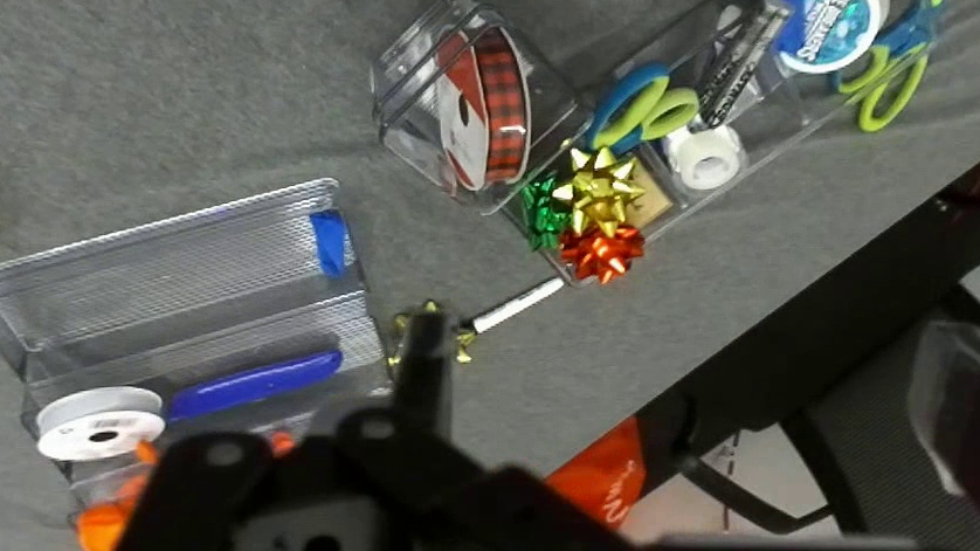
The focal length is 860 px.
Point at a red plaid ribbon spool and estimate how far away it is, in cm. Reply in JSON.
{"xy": [484, 121], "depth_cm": 48.7}
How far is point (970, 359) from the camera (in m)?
0.143
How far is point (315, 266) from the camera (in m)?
0.659
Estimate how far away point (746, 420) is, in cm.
164.0
